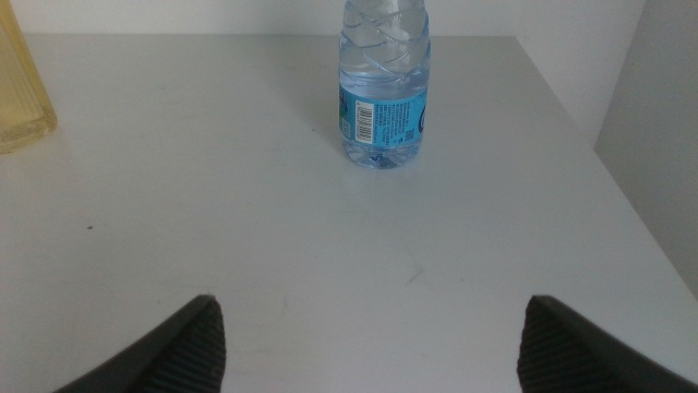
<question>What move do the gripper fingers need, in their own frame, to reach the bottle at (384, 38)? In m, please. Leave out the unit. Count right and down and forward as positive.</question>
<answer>(+0.015, -0.055, +0.233)</answer>
